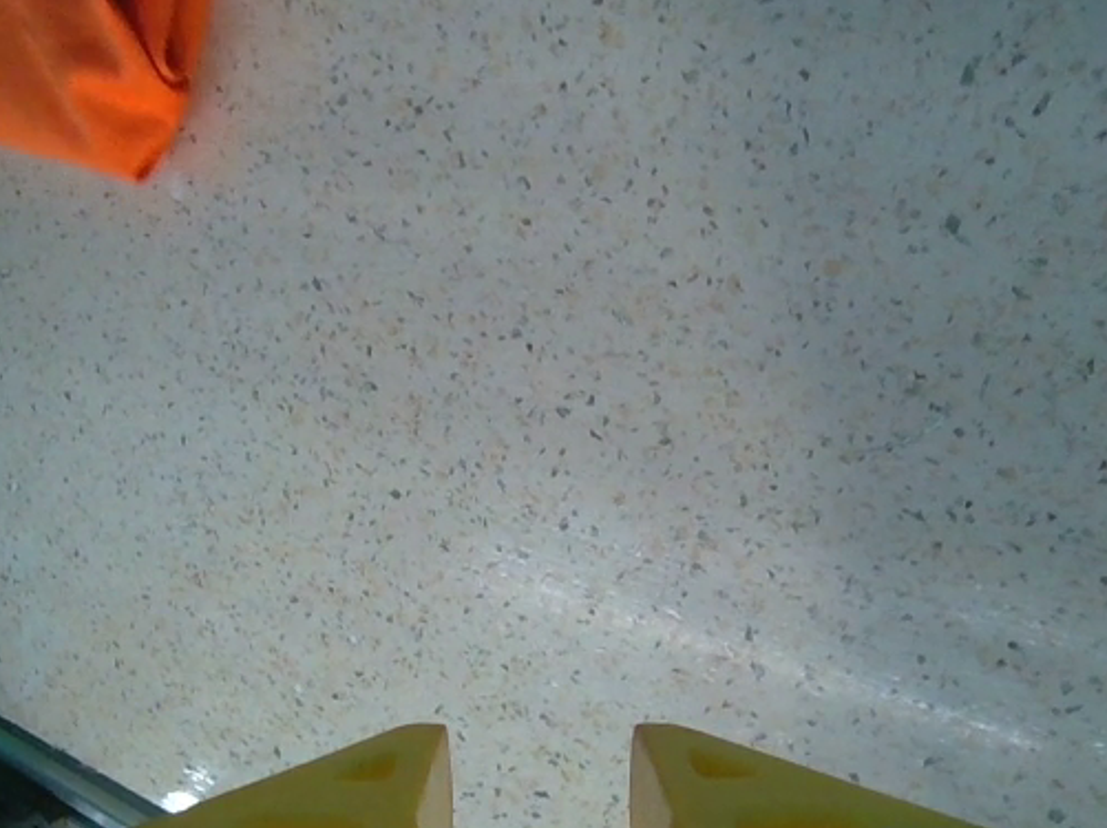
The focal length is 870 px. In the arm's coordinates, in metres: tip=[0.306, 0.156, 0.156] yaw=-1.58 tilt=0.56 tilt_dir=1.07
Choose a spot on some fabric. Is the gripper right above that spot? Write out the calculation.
Fabric: pixel (34, 29)
Spot straight below the gripper: (816, 475)
Error right in the picture ≈ -0.249 m
Error up in the picture ≈ 0.132 m
Picture right, in the arm's axes = (cos(yaw), sin(yaw)) = (cos(-1.58), sin(-1.58)) = (-0.009, -1.000)
Picture up, in the arm's axes = (-sin(yaw), cos(yaw)) = (1.000, -0.009)
Move = error right · picture right + error up · picture up = -0.249 · (-0.009, -1.000) + 0.132 · (1.000, -0.009) = (0.134, 0.248) m
New position = tip + move = (0.306, 0.156) + (0.134, 0.248) = (0.440, 0.404) m
Distance to move = √(0.134² + 0.248²) = 0.282 m
Lined up (within 0.02 m)? 0.282 ≥ 0.02, so no
